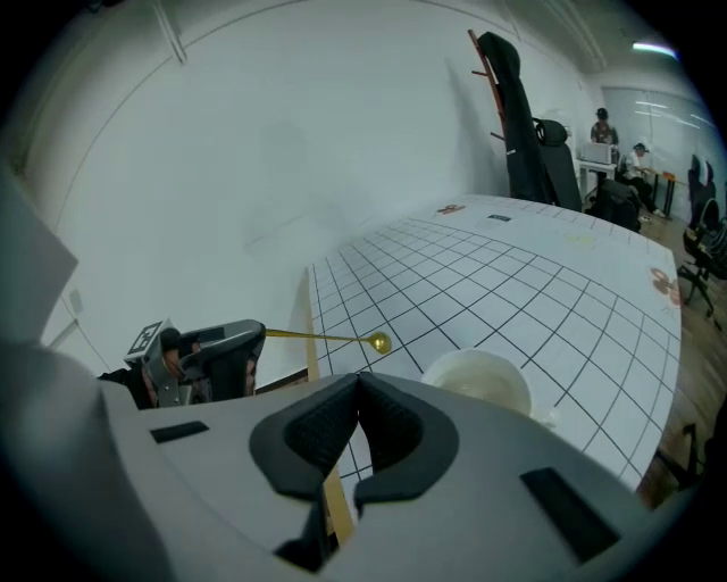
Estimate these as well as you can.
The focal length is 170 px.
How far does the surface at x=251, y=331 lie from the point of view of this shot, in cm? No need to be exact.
18 centimetres.
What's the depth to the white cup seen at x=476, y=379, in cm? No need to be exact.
14 centimetres.
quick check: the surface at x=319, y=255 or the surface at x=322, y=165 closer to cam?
The surface at x=322, y=165.
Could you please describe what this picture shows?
A fisheye view from a gripper shows a white table marked with a black grid, with a white cup and a gold spoon held by another gripper, and people in the background of the room.
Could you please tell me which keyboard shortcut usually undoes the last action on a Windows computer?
Ctrl+Z
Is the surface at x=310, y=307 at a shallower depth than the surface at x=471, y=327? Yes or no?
No.
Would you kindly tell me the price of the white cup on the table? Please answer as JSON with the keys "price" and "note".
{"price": null, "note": "The price can't be determined from the photo."}
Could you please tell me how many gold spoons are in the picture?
There is one gold spoon in the picture.
